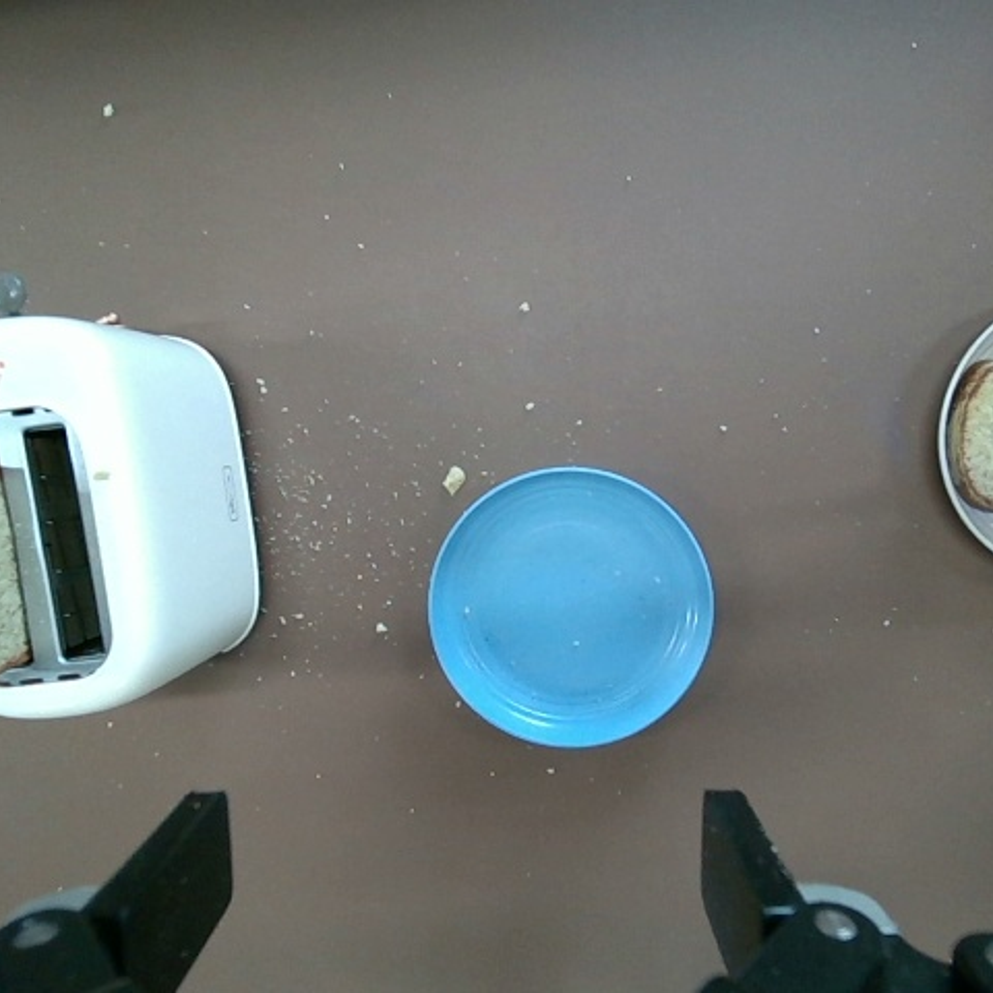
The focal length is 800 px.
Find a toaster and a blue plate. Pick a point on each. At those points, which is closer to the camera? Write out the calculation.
Toaster: pixel (106, 423), depth ≈ 42.3 cm
Blue plate: pixel (569, 584), depth ≈ 57.2 cm
Compare the depths: 42.3 < 57.2
Answer: toaster
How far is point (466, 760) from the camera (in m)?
0.594
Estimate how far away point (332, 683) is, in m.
0.595
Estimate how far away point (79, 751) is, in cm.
61.2
